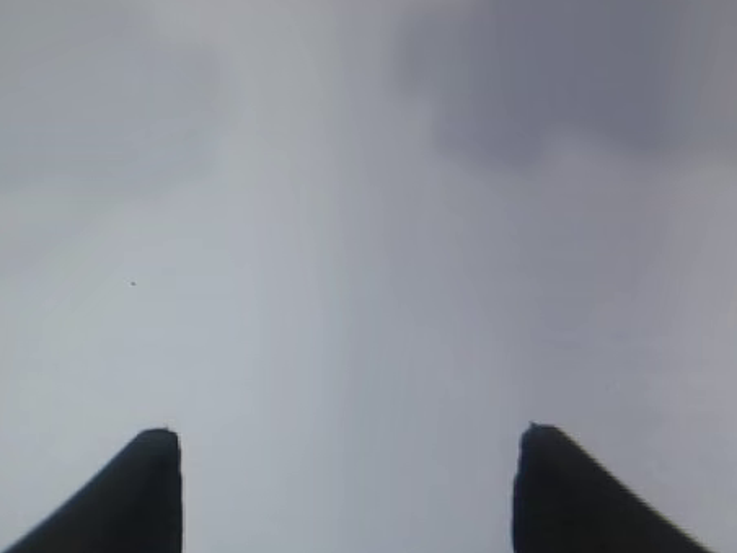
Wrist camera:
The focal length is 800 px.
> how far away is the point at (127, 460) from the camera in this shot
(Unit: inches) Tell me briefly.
Looking through the camera, the point at (127, 460) is about 4.1 in away.
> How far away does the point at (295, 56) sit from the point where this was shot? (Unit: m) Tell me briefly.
The camera is separated from the point at (295, 56) by 0.248 m.
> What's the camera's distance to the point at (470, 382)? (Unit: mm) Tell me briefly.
From where the picture was taken, the point at (470, 382) is about 268 mm away.
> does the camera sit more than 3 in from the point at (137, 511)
yes
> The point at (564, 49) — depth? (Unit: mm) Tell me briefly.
Seen from the camera, the point at (564, 49) lies at a depth of 250 mm.
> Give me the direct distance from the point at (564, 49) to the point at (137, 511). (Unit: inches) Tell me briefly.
The point at (137, 511) lies at a distance from the point at (564, 49) of about 8.0 in.
